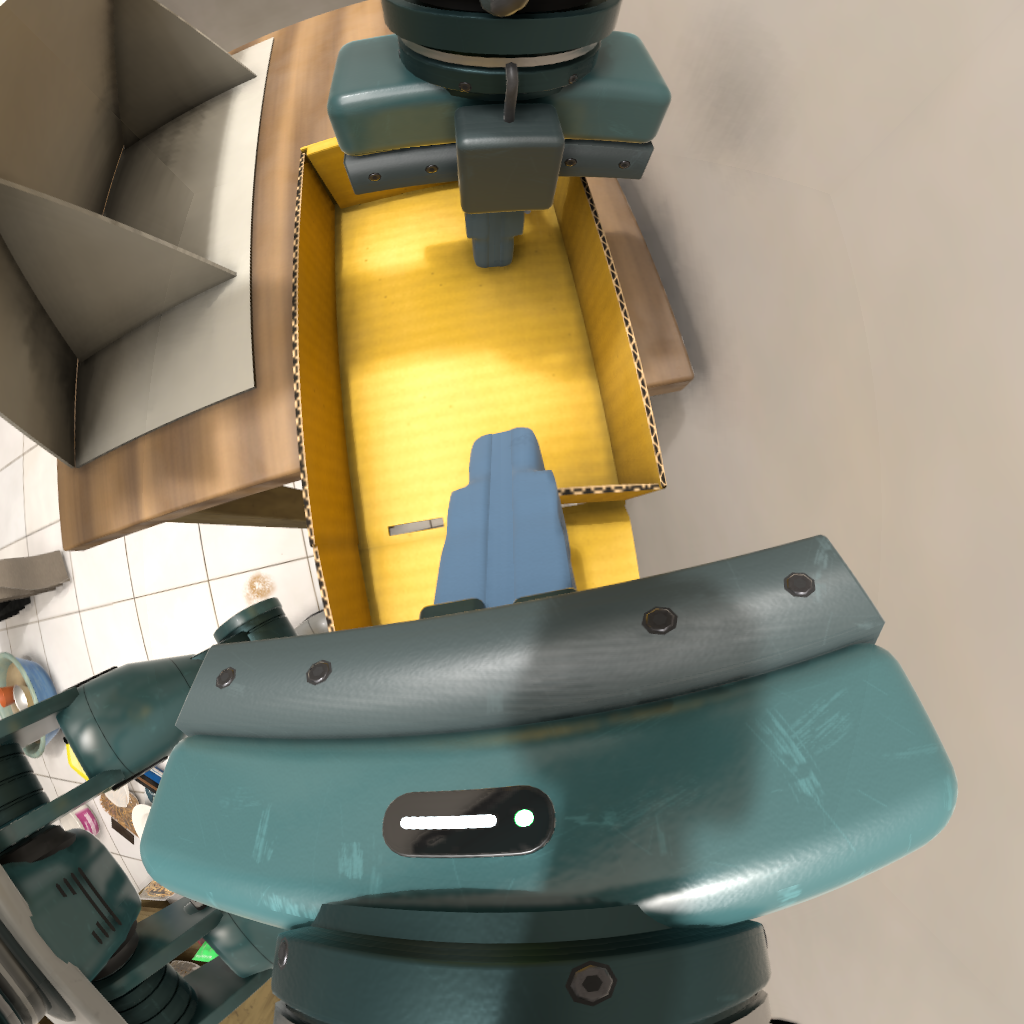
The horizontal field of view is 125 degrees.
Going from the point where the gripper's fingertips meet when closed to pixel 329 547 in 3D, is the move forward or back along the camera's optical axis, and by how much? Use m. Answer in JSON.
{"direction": "forward", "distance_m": 0.036}

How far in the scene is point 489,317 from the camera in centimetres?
23.0

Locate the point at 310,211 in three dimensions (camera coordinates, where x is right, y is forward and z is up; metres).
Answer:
(-0.105, 0.195, 0.157)

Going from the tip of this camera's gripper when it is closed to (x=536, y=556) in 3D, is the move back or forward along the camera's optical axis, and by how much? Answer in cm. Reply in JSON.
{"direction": "back", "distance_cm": 5.8}

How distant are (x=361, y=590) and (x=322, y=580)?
4.1cm

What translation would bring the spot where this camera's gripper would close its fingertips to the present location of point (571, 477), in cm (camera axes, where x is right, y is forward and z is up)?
(2.9, 7.3, -0.1)

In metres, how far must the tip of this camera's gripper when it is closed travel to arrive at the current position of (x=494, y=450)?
0.016

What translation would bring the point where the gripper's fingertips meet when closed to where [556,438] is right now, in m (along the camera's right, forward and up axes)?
(0.022, 0.074, 0.018)

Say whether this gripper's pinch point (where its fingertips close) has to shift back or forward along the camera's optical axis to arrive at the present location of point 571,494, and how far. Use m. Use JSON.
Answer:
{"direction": "forward", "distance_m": 0.022}

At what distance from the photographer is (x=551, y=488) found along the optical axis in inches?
4.43

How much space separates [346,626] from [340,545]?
0.119 ft

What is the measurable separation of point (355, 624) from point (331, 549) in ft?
0.120

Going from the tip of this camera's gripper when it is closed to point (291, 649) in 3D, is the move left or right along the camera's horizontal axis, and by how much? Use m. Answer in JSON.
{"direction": "left", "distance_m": 0.036}

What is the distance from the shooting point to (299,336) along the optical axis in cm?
18.0

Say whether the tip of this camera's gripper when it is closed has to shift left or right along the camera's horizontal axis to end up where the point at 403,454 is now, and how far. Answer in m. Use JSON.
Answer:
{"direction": "left", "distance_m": 0.053}

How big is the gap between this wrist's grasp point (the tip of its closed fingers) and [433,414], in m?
0.090

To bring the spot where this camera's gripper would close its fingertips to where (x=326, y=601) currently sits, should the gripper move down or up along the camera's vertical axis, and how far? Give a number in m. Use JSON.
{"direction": "down", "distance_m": 0.053}

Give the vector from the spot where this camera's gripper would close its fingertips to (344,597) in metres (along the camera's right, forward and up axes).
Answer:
(-0.072, 0.041, -0.055)

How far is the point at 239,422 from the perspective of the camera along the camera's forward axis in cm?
23.3

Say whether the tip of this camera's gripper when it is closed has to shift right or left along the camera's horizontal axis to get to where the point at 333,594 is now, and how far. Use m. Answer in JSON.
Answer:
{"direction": "left", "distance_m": 0.072}
